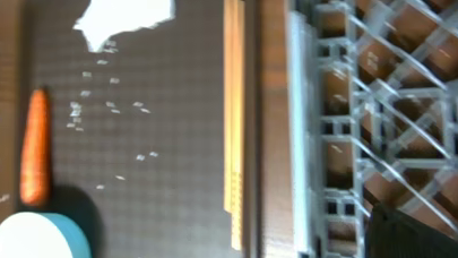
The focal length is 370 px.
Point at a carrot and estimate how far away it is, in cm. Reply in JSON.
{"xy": [36, 145], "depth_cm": 43.2}
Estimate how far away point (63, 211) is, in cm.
43.2
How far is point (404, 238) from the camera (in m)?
0.079
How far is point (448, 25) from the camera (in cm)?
28.1
